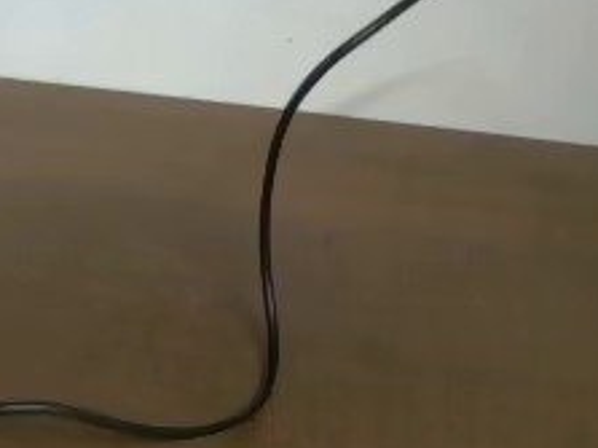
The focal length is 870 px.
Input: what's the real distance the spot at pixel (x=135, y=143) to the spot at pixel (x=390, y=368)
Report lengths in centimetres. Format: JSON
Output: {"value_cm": 25.7}
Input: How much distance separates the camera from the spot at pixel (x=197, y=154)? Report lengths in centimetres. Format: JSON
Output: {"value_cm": 55.5}
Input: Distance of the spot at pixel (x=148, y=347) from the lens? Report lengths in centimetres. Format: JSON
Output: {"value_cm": 38.5}
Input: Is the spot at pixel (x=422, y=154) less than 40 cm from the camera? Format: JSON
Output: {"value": false}
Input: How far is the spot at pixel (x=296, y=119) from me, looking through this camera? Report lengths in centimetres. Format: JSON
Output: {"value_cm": 61.2}
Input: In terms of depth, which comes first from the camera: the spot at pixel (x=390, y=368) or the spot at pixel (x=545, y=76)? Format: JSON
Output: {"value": "spot at pixel (x=390, y=368)"}
